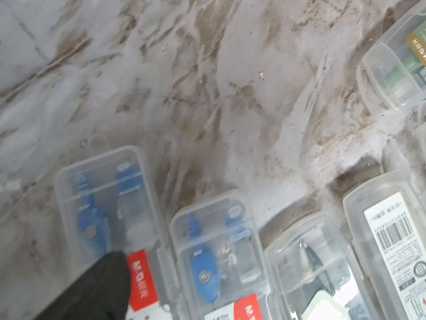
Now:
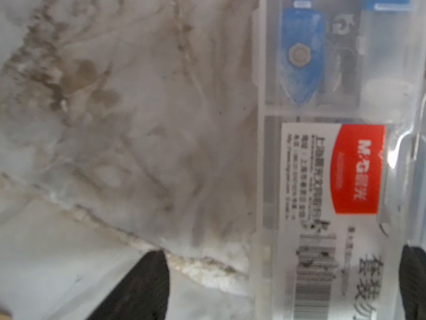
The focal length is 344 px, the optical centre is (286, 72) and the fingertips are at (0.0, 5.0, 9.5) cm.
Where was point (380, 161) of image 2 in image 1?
[149, 270]
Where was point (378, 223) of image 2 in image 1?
[161, 306]
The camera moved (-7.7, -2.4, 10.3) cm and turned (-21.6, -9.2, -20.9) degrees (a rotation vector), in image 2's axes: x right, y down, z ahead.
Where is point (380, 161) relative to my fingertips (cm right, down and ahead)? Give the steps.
Same point in image 1: (149, 270)
Lens distortion: small
With the camera's turn undone = (149, 270) rotated by (21.6, 9.2, 20.9) degrees = (189, 77)
Disparity in x = 189 - 380 = -191 px
Pixels from centre = 189 - 286 = -97 px
Depth = (focal length × move right - pixels from centre × move ahead) / disparity = (344 × (-7.7) - (-97) × 10.3) / (-191) = (-2648.8 - (-999.1)) / (-191) = -1649.7 / (-191) = 8.6 cm
Right of the camera = (x - centre x) × depth / focal length = (380 - 286) × 8.6 / 344 = 2.4 cm
Down from the camera = (y - centre y) × depth / focal length = (161 - 72) × 8.6 / 344 = 2.2 cm
From the fingertips = (right, down, depth) - fingertips = (2.4, 2.2, 8.6) - (0.0, 5.0, 9.5) = (2.4, -2.8, -0.9) cm
If I closed now, would that point be between the fingertips? no
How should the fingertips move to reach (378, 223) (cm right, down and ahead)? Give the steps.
Same point in image 1: (161, 306)
Lens distortion: small
With the camera's turn undone = (161, 306) rotated by (21.6, 9.2, 20.9) degrees = (192, 107)
Disparity in x = 192 - 378 = -186 px
Pixels from centre = 192 - 286 = -94 px
Depth = (focal length × move right - pixels from centre × move ahead) / disparity = (344 × (-7.7) - (-94) × 10.3) / (-186) = (-2648.8 - (-968.2)) / (-186) = -1680.6 / (-186) = 9.0 cm
Right of the camera ≈ 2.4 cm
Down from the camera ≈ 3.7 cm
From the fingertips = (right, down, depth) - fingertips = (2.4, 3.7, 9.0) - (0.0, 5.0, 9.5) = (2.4, -1.3, -0.5) cm
If I closed now, would that point be between the fingertips? maybe
